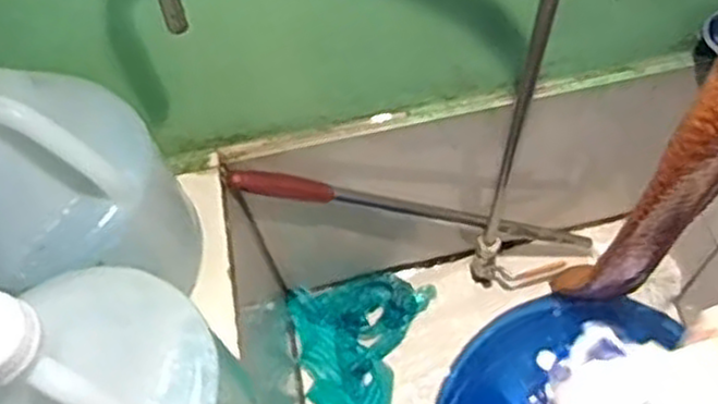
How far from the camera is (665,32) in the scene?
2.376 feet

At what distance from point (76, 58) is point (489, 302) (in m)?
0.631

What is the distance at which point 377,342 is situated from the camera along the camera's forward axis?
1.032m

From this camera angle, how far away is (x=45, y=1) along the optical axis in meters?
0.550

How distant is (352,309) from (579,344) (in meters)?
0.474

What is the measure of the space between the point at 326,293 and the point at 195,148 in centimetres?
38.8

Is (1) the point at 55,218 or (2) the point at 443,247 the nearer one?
(1) the point at 55,218

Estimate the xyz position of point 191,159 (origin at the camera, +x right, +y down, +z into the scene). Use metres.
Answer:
(-0.149, -0.040, 0.749)

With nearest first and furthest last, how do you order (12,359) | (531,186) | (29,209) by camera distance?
(12,359) < (29,209) < (531,186)

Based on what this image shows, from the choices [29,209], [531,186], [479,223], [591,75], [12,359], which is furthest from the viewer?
[531,186]

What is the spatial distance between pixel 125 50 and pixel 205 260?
185 millimetres

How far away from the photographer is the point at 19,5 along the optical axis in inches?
21.59

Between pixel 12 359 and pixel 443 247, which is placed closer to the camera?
pixel 12 359

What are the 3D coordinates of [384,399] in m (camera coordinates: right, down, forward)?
(0.034, 0.238, 1.008)

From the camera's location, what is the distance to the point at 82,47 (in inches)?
23.31

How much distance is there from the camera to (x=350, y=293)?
3.499ft

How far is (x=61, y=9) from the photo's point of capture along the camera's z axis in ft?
1.831

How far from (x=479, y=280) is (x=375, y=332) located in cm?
15.4

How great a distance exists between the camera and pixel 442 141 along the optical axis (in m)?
0.947

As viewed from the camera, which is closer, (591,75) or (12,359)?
(12,359)

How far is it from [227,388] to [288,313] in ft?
1.499

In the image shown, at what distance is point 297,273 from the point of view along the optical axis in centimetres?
104.5

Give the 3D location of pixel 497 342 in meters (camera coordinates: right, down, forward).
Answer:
(0.113, 0.112, 0.649)
